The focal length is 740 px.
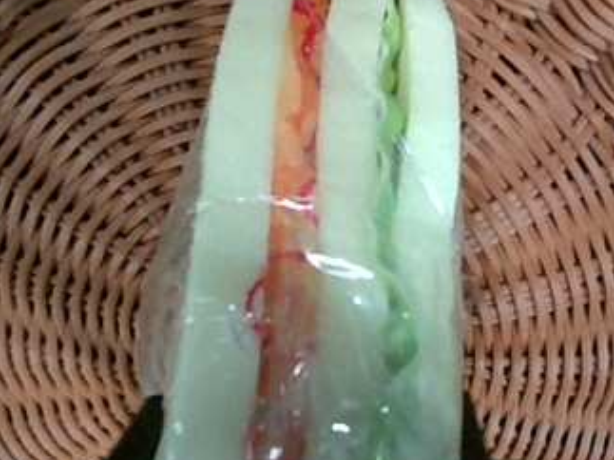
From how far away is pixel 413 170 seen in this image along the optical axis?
0.447 ft

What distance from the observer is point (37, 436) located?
0.753 feet

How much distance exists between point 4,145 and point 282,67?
0.098 metres

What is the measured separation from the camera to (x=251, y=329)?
0.397ft

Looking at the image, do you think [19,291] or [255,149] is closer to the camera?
[255,149]

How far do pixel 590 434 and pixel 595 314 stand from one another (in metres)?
0.037

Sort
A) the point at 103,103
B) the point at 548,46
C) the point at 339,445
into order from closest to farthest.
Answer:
the point at 339,445 < the point at 548,46 < the point at 103,103

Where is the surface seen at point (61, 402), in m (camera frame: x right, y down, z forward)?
(-0.069, 0.049, 0.226)

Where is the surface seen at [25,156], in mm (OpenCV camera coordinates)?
(-73, -20, 205)

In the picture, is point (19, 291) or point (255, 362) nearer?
point (255, 362)

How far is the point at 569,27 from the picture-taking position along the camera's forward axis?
16.5 cm

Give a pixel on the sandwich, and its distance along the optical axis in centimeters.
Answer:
(316, 356), 11.9 centimeters

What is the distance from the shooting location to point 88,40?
0.193 meters

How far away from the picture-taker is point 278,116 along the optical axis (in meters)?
0.136

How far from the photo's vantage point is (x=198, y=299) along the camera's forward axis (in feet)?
0.403

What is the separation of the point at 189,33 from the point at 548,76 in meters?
0.091

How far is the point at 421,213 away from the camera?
0.437ft
